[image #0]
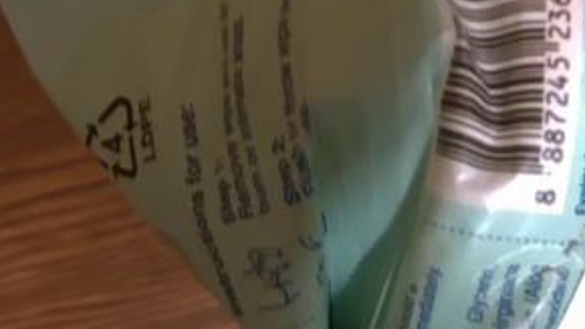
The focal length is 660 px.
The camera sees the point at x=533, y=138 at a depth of 6 cm.
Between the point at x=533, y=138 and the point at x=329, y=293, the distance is 3 cm.
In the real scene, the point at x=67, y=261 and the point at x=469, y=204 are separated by 19 cm, point to point.
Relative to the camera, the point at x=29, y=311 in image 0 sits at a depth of 24 cm.
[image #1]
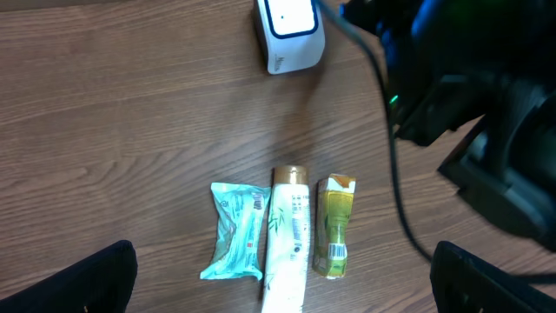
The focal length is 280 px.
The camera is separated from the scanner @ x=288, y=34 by 40 cm.
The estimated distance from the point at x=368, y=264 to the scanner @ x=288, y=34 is 36 cm.
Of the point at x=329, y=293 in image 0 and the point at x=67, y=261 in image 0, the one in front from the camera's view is the point at x=329, y=293 in image 0.
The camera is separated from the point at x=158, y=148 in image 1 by 41 cm.
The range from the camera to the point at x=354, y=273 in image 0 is 7 cm.
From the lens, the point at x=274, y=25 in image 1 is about 40 cm away.
